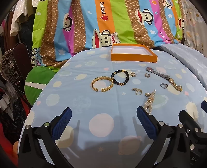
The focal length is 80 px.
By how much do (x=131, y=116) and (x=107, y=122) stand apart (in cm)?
4.7

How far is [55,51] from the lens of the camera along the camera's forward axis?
50.6 centimetres

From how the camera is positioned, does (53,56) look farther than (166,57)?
Yes

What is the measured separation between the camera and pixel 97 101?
0.177m

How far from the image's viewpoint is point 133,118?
0.135 m

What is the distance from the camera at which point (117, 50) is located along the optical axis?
433mm

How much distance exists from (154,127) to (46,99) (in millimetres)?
261

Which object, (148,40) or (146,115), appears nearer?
(146,115)

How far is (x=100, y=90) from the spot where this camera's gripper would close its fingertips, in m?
0.075

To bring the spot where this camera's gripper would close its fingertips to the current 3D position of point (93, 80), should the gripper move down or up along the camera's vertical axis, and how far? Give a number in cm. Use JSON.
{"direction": "up", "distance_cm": 4.3}

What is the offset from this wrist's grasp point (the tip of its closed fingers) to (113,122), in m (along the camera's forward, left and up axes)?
(0.003, -0.019, -0.037)

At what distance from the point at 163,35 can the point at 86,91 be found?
2.792 ft

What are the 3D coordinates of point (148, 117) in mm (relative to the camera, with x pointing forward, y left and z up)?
(77, -52, -39)

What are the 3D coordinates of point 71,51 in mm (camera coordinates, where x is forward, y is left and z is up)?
(590, 269, 277)

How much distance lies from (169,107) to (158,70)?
0.161 metres

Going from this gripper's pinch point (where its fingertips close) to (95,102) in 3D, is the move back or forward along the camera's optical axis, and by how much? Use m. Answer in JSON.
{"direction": "forward", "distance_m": 0.046}

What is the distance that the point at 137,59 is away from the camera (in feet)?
0.974

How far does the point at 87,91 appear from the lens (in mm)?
204

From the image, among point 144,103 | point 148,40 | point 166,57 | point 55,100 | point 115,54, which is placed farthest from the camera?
point 148,40

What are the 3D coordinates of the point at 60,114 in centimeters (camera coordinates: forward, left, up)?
(15.6, 10.0, -7.0)

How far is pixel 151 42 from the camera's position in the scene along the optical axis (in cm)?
46.8

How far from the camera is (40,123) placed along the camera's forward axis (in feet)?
0.436

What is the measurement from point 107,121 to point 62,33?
2.339ft

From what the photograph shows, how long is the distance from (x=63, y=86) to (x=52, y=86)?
0.175ft

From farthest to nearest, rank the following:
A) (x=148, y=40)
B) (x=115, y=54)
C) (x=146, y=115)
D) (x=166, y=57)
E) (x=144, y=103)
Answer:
(x=148, y=40) → (x=166, y=57) → (x=115, y=54) → (x=144, y=103) → (x=146, y=115)

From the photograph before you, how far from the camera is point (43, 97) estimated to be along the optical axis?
0.200 meters

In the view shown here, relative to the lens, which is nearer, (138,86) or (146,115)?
(146,115)
